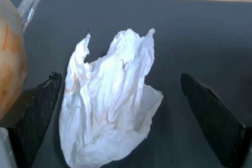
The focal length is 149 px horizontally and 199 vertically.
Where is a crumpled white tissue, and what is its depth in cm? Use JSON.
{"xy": [108, 102], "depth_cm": 9.9}
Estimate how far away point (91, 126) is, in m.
0.096
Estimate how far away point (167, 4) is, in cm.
21.9
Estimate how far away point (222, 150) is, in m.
0.083
